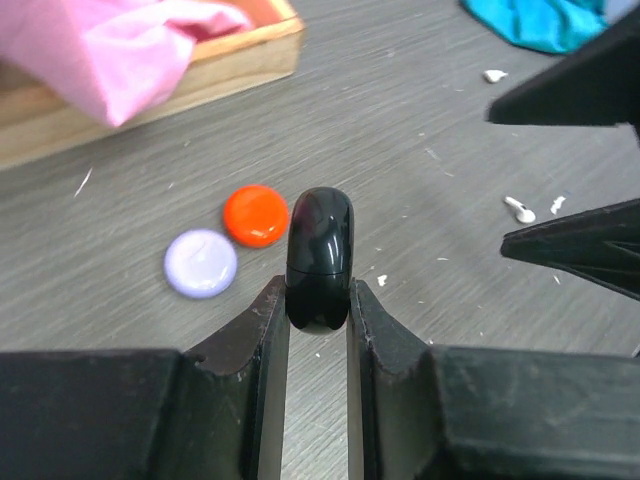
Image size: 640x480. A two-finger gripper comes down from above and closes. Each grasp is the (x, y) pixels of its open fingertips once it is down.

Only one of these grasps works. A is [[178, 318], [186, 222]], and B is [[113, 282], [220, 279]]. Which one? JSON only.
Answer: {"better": "A", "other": "finger_hits_object"}

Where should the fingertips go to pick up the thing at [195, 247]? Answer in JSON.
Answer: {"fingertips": [[148, 269], [250, 268]]}

